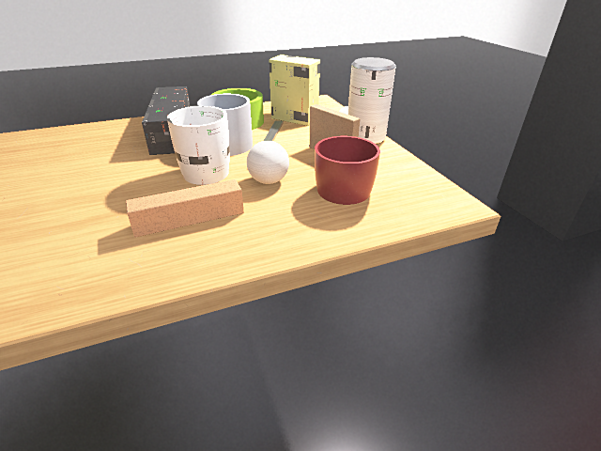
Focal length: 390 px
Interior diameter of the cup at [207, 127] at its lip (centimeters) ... 7 cm
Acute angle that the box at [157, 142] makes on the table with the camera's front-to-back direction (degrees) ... 11 deg
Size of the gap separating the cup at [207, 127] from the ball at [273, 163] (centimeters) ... 3 cm
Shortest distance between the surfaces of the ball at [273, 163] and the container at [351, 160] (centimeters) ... 4 cm
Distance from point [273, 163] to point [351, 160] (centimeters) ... 11 cm
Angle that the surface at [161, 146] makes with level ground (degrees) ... 90 deg
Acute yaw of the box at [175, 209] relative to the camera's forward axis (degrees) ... 66 deg
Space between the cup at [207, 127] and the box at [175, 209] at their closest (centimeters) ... 5 cm
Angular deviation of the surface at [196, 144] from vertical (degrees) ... 1 deg
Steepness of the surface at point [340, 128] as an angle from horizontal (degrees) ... 90 deg
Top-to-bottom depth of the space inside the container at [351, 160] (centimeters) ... 6 cm
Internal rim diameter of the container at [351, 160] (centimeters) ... 7 cm
